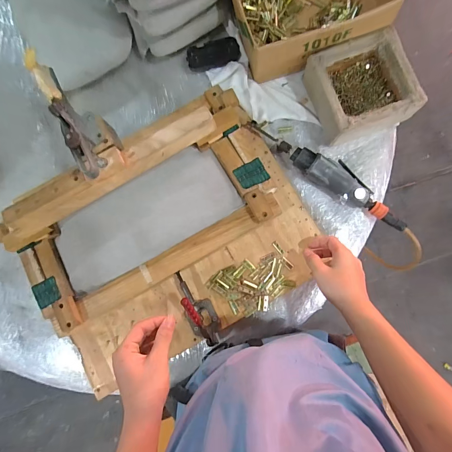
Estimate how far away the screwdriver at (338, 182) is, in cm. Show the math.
Edges: (252, 120), (406, 229)
Actual span across the view ≈ 37.1 cm
Span in the image = √((406 − 252)² + (229 − 120)²) = 189 px
Focal length ≈ 300 px
Distance = focal length × actual span ÷ span in the image = 300 × 37.1 ÷ 189 = 58.9 cm
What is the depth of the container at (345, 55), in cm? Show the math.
Edges: (313, 108), (412, 67)
Actual span across the view ≈ 20.6 cm
Span in the image = √((412 − 313)² + (108 − 67)²) = 107 px
Distance = focal length × actual span ÷ span in the image = 300 × 20.6 ÷ 107 = 57.8 cm
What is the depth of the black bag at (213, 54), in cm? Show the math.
Edges: (186, 60), (239, 47)
Actual span across the view ≈ 11.8 cm
Span in the image = √((239 − 186)² + (60 − 47)²) = 55 px
Distance = focal length × actual span ÷ span in the image = 300 × 11.8 ÷ 55 = 64.4 cm
